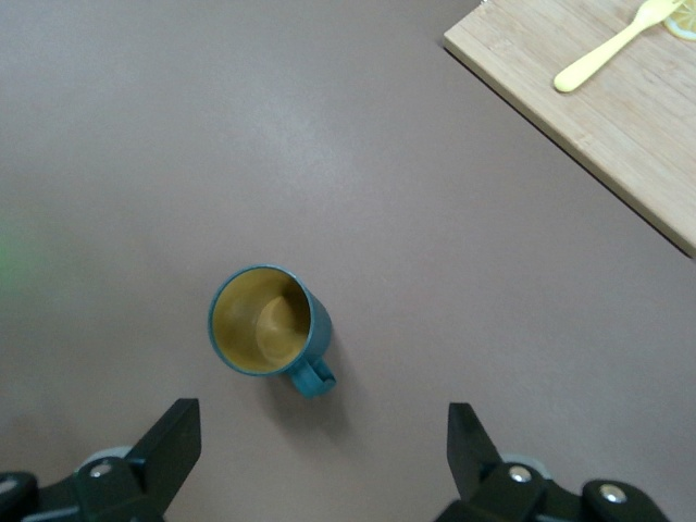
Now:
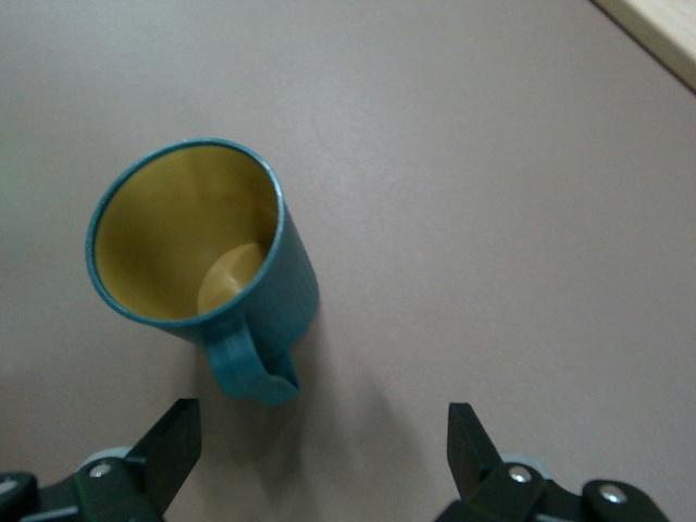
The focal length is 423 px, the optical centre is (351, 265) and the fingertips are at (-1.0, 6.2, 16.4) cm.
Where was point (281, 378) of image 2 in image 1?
[329, 380]
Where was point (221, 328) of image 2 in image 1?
[295, 367]
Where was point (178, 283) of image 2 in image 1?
[246, 336]
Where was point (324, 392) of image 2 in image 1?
[349, 377]
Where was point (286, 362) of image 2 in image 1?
[324, 366]
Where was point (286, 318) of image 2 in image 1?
[319, 344]
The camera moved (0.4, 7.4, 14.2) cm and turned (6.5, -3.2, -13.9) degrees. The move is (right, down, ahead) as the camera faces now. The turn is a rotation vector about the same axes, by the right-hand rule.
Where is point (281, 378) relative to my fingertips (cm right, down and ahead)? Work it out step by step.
Same point in image 1: (329, 380)
Lens distortion: small
Without the rotation = (329, 380) rotated by (-6.5, 3.2, 13.9) degrees = (318, 426)
Parallax in y = 426 - 378 = 48 px
Pixels from centre = 426 - 265 = 161 px
Depth = (focal length * move down - pixels from centre * move ahead) / parallax = (423 * 7.4 - 161 * 14.2) / 48 = (3130.2 - 2286.2) / 48 = 844 / 48 = 17.6 cm
Right of the camera = (x - centre x) * depth / focal length = (281 - 351) * 17.6 / 423 = -2.9 cm
Down from the camera = (y - centre y) * depth / focal length = (378 - 265) * 17.6 / 423 = 4.7 cm
From the fingertips = (right, down, depth) - fingertips = (-2.9, 4.7, 17.6) - (-1.0, 6.2, 16.4) = (-1.9, -1.5, 1.2) cm
Between the fingers? maybe
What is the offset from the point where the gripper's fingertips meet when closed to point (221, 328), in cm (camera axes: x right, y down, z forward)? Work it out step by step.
Same point in image 1: (295, 367)
Lens distortion: small
Without the rotation = (295, 367) rotated by (-6.5, 3.2, 13.9) degrees = (288, 404)
Parallax in y = 404 - 328 = 76 px
Pixels from centre = 404 - 265 = 139 px
Depth = (focal length * move down - pixels from centre * move ahead) / parallax = (423 * 7.4 - 139 * 14.2) / 76 = (3130.2 - 1973.8) / 76 = 1156.4 / 76 = 15.2 cm
Right of the camera = (x - centre x) * depth / focal length = (221 - 351) * 15.2 / 423 = -4.7 cm
Down from the camera = (y - centre y) * depth / focal length = (328 - 265) * 15.2 / 423 = 2.3 cm
From the fingertips = (right, down, depth) - fingertips = (-4.7, 2.3, 15.2) - (-1.0, 6.2, 16.4) = (-3.7, -3.9, -1.2) cm
Between the fingers? no
